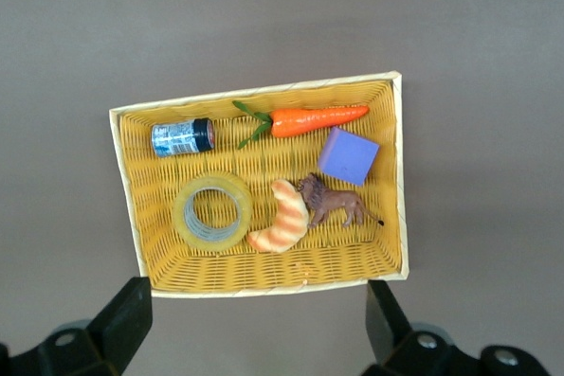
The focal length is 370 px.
[request] If you walked around to the far side and faced the camera, would the tape at [199, 236] be on your left or right relative to the croissant at [289, 224]?
[reply] Right.
[request] Pulling a string tight with the croissant at [289, 224] as the anchor and the tape at [199, 236] as the far end, which way does it stretch in the image, right or left?
[reply] Left.
